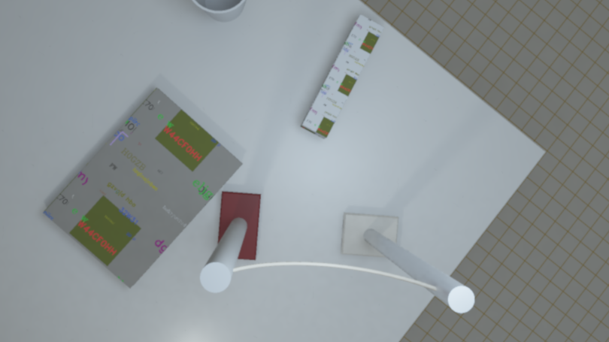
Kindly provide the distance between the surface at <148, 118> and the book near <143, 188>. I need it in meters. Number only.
0.100
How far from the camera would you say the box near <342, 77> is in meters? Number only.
0.795
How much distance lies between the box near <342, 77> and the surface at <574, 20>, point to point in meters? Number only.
1.282
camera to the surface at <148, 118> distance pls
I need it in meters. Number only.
0.802
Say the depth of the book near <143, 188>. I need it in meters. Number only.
0.803
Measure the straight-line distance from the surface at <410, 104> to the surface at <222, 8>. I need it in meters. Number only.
0.312
